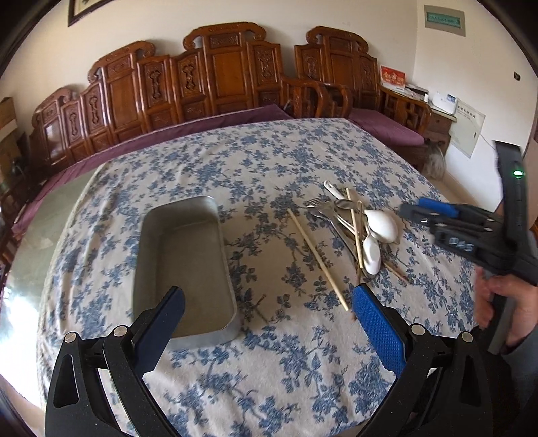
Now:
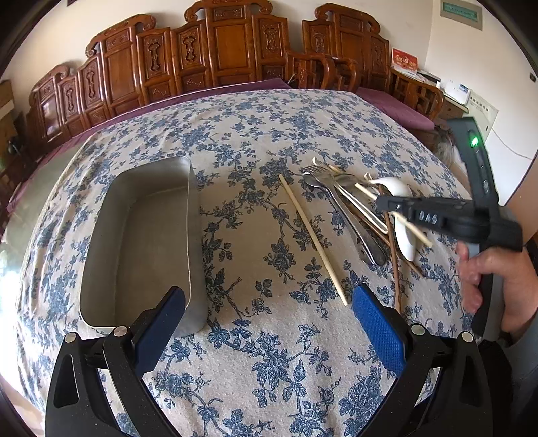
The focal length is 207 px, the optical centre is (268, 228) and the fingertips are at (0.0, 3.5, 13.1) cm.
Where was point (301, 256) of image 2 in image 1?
[310, 275]
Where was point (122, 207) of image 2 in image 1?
[153, 239]
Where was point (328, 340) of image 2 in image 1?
[335, 336]
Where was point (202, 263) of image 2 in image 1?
[232, 285]
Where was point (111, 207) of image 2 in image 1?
[146, 240]
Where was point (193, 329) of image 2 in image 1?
[230, 336]
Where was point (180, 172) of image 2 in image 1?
[205, 209]
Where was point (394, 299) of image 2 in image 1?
[386, 303]
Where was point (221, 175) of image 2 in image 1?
[238, 211]
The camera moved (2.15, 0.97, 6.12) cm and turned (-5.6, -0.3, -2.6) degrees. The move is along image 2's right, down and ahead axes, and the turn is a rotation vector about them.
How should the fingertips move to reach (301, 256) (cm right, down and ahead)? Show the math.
Same point in image 1: (310, 275)
Lens distortion: small
Corrected for the turn = (310, 275) rotated by (5.6, 0.3, 2.6) degrees = (309, 256)
Parallax in x = 309 − 301 = 8 px, too small to triangulate
Depth by eye ≈ 21.6 cm
Right of the camera = (x − centre x) × depth ÷ focal length = (301 − 268) × 21.6 ÷ 207 = 3.4 cm
Down from the camera = (y − centre y) × depth ÷ focal length = (256 − 228) × 21.6 ÷ 207 = 2.9 cm
Offset = (right, down, depth) − fingertips = (3.4, 2.9, 21.6) − (0.0, 3.5, 13.1) = (3.4, -0.6, 8.5) cm
If I closed now, would that point be between the fingertips? no
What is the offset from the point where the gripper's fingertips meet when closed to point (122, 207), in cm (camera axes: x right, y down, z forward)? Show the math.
Same point in image 1: (153, 239)
Lens distortion: too large to triangulate
Depth by eye ≈ 23.8 cm
Right of the camera ≈ -20.5 cm
Down from the camera ≈ -3.0 cm
Offset = (right, down, depth) − fingertips = (-20.5, -3.0, 23.8) − (0.0, 3.5, 13.1) = (-20.5, -6.5, 10.7) cm
If I closed now, would that point be between the fingertips? no
